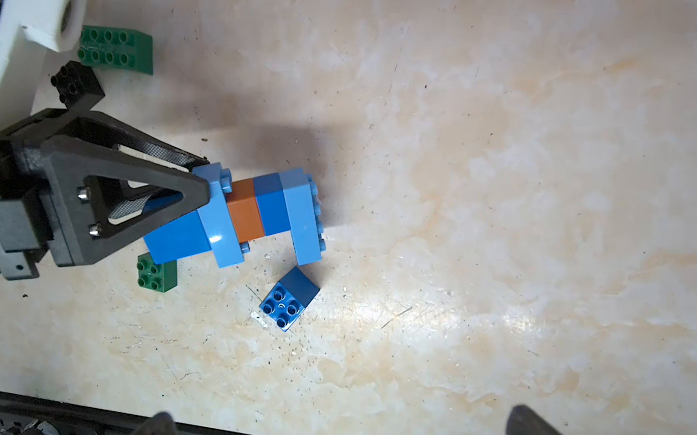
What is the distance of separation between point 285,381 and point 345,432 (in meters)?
0.079

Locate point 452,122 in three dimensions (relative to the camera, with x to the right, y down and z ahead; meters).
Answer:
(0.078, -0.067, 0.260)

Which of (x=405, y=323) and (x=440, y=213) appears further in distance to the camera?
(x=405, y=323)

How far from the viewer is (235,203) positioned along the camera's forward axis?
0.227 meters

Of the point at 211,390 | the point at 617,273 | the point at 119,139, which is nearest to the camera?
the point at 119,139

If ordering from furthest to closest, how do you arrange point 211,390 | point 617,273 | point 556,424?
point 211,390
point 556,424
point 617,273

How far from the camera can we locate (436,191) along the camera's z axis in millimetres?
270

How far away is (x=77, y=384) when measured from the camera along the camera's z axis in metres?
0.422

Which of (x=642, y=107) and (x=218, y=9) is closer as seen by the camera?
(x=642, y=107)

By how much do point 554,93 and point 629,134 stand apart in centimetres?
5.5

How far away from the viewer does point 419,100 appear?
0.263m

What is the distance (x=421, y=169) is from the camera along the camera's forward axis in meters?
0.271

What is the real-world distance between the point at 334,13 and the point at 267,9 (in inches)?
2.26

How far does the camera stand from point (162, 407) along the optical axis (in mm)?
390

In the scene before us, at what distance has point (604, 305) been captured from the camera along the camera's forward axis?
25.3cm

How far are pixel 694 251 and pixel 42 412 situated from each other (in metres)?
0.739

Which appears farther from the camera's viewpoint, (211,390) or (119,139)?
(211,390)

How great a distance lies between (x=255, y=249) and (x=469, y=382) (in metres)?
0.226

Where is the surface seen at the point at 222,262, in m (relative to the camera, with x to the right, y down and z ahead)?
(-0.094, 0.031, 0.244)

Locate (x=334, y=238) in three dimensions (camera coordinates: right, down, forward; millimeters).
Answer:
(-13, 18, 298)

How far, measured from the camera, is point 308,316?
31.8cm

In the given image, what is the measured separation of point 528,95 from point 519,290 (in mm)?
136

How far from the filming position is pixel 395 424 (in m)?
0.314
